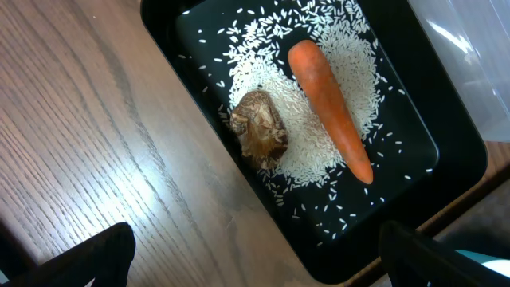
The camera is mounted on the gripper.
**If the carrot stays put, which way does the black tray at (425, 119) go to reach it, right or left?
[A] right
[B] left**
B

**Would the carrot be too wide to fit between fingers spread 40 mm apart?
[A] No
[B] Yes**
A

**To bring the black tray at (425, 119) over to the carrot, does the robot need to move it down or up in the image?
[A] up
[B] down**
A

